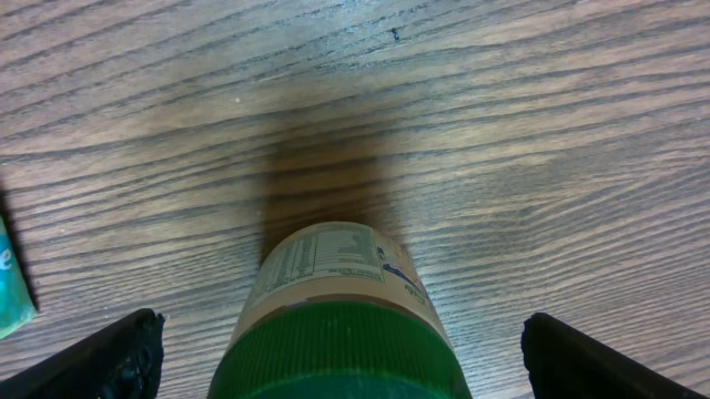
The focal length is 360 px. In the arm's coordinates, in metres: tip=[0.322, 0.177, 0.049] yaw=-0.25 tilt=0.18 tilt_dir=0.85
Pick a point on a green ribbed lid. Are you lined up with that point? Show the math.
Green ribbed lid: pixel (336, 349)
Spot straight below the gripper: (341, 245)
Offset right in the picture: about -0.003 m
Offset up in the picture: about 0.009 m (measured in the arm's xy plane; from this camera angle, the point appears below the landing spot)
Picture right, in the arm's axes = (cos(yaw), sin(yaw)) = (cos(-0.25), sin(-0.25)) = (0.969, -0.247)
Picture up, in the arm's axes = (-sin(yaw), cos(yaw)) = (0.247, 0.969)
Move = offset right * picture right + offset up * picture up = -0.003 * (0.969, -0.247) + 0.009 * (0.247, 0.969) = (-0.001, 0.009) m
New position = tip + move = (0.322, 0.177) + (-0.001, 0.009) = (0.321, 0.186) m
Length of the move = sqrt((-0.001)^2 + 0.009^2) = 0.009 m
Lined up (within 0.02 m)? 0.009 < 0.02, so yes
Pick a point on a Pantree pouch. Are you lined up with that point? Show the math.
Pantree pouch: pixel (18, 311)
Spot straight below the gripper: (341, 245)
Offset right in the picture: about -0.126 m
Offset up in the picture: about -0.022 m
Picture right, in the arm's axes = (cos(yaw), sin(yaw)) = (cos(-0.25), sin(-0.25)) = (0.969, -0.247)
Picture up, in the arm's axes = (-sin(yaw), cos(yaw)) = (0.247, 0.969)
Move = offset right * picture right + offset up * picture up = -0.126 * (0.969, -0.247) + (-0.022) * (0.247, 0.969) = (-0.128, 0.010) m
New position = tip + move = (0.322, 0.177) + (-0.128, 0.010) = (0.194, 0.187) m
Length of the move = sqrt((-0.128)^2 + 0.010^2) = 0.128 m
Lined up (within 0.02 m)? 0.128 >= 0.02, so no
